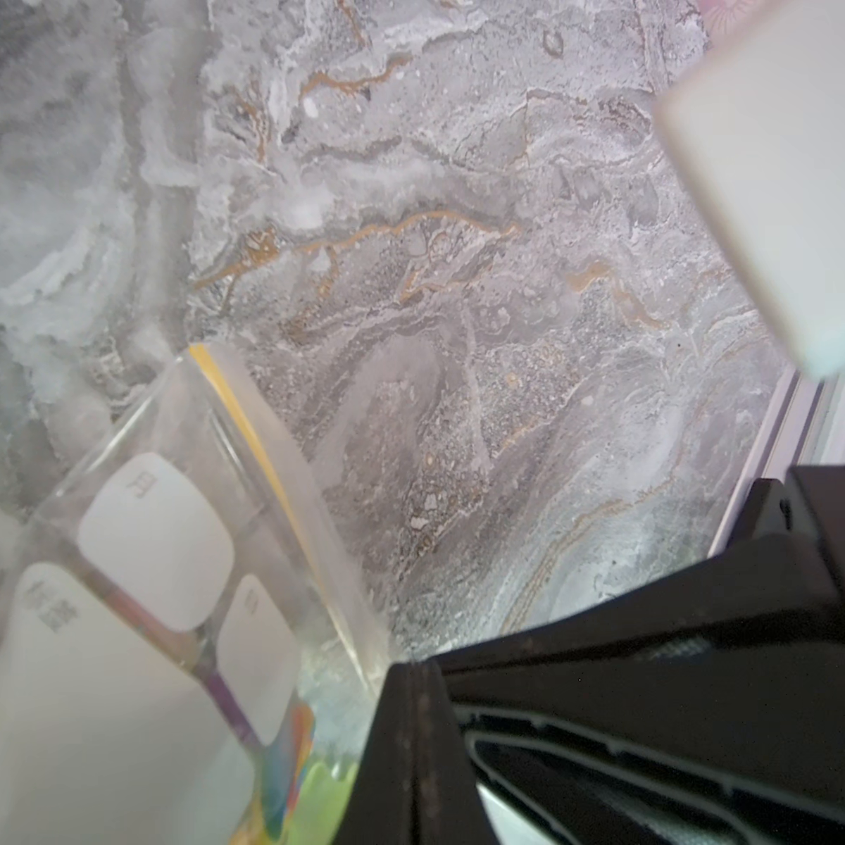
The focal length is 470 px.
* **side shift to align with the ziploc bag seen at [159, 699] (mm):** 40 left
